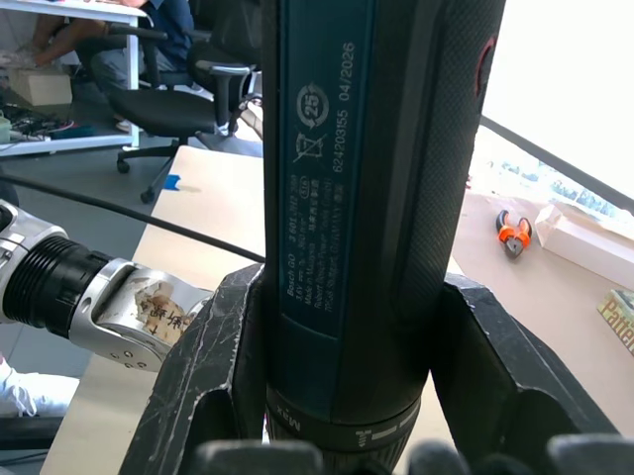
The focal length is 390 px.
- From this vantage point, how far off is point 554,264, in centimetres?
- 58.8 cm.
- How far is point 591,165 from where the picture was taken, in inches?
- 36.8 in.
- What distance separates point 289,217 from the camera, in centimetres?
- 6.5 cm.
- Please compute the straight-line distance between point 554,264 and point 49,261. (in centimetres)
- 63.3 cm.
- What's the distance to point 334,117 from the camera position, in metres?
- 0.057 m.
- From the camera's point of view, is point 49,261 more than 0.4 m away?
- Nope.
